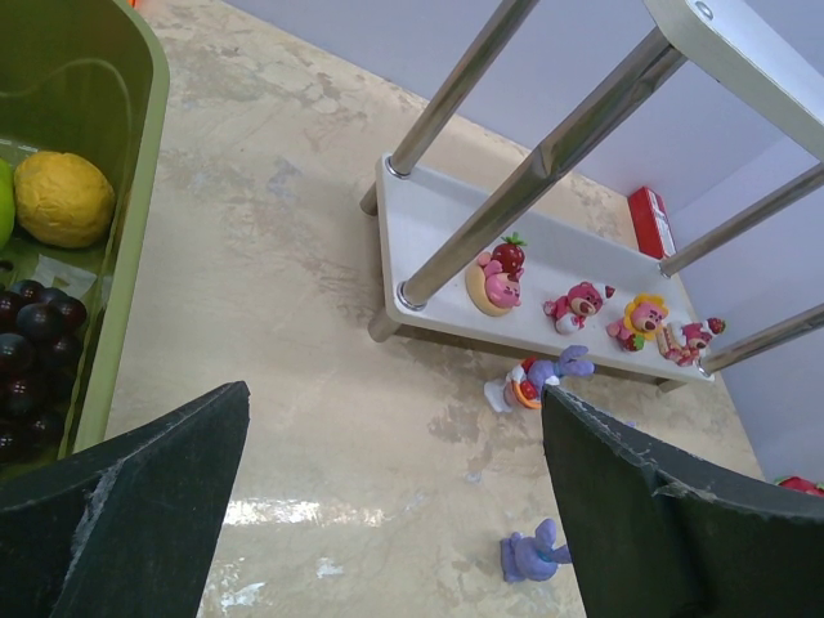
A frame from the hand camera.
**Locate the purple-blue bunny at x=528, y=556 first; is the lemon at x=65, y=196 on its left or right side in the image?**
left

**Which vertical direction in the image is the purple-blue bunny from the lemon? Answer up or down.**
down

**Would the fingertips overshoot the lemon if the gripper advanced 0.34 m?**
yes

